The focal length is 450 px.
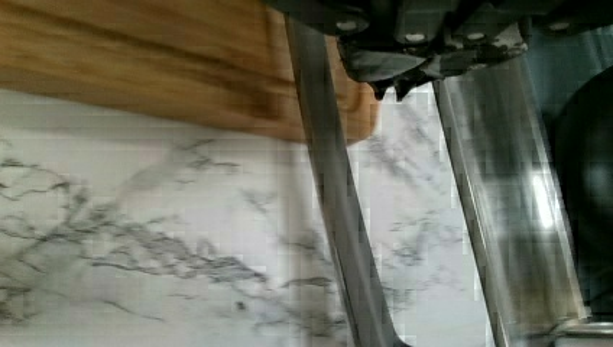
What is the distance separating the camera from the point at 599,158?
30.2 cm

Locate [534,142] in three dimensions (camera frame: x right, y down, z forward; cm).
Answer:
(15.4, -1.8, 31.1)

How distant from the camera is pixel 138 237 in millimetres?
181

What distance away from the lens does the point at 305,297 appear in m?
0.224

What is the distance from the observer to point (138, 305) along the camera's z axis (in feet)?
0.574

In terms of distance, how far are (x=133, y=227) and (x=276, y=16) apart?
4.83 inches

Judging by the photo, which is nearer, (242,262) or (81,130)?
(81,130)

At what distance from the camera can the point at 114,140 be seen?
0.183 metres

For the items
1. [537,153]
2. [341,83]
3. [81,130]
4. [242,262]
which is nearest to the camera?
[81,130]

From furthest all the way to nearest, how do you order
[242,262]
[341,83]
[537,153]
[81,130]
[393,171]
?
[537,153] > [393,171] > [341,83] > [242,262] > [81,130]

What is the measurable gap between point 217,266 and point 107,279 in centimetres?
4.5

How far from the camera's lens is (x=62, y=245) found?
0.164 m

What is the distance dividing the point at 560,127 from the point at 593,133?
29mm

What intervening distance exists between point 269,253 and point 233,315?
1.31 inches

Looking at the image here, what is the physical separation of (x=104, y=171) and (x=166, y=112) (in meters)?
0.035

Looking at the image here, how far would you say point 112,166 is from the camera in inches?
7.10

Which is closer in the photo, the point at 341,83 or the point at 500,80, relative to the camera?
the point at 341,83

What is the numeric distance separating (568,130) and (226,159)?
0.255 m

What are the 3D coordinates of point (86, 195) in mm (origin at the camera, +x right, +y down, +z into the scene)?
(-87, 10, 172)

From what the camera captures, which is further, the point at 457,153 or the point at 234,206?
the point at 457,153

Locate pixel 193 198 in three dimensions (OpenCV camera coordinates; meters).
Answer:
(-0.053, 0.013, 0.198)

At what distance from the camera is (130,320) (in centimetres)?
17.3

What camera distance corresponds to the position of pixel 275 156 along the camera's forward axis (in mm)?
231
